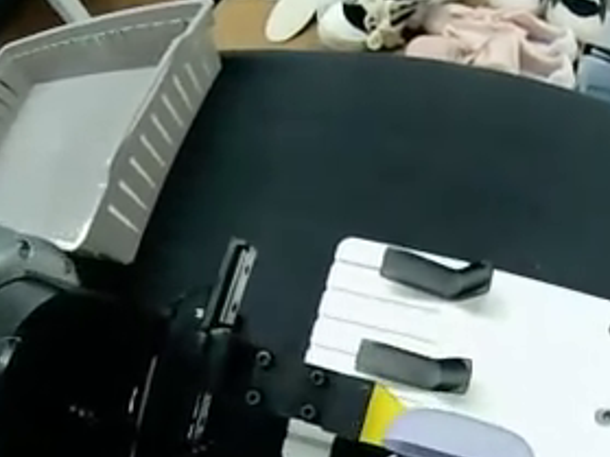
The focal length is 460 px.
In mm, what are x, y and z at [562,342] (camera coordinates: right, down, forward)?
(166, 68, 257)

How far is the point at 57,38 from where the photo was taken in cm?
45.1

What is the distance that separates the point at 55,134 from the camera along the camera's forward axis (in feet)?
1.571

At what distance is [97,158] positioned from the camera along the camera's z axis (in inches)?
17.24

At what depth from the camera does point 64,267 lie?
8.53 inches

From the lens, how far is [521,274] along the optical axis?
0.954ft

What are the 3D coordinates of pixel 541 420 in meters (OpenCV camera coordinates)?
(0.146, 0.116, 0.240)

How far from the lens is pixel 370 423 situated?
0.137 m

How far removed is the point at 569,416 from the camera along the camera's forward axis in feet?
0.776

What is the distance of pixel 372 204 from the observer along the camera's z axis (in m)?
0.338

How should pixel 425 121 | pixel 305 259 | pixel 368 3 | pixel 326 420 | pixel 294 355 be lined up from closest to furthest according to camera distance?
pixel 326 420 → pixel 294 355 → pixel 305 259 → pixel 425 121 → pixel 368 3

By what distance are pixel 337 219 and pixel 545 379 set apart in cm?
18.3

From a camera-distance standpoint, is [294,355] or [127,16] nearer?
[294,355]

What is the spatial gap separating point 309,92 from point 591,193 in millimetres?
247

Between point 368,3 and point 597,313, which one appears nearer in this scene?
point 597,313

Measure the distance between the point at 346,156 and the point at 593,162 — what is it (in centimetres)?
19.6

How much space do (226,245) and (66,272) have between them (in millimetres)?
149

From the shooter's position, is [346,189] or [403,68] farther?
[403,68]

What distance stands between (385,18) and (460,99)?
0.392 meters

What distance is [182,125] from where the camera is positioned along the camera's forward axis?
1.326 feet

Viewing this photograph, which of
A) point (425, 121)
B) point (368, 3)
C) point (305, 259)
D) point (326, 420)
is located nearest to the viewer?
point (326, 420)

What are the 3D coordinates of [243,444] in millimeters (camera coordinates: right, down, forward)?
(-24, 73, 147)

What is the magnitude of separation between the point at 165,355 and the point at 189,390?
0.016m
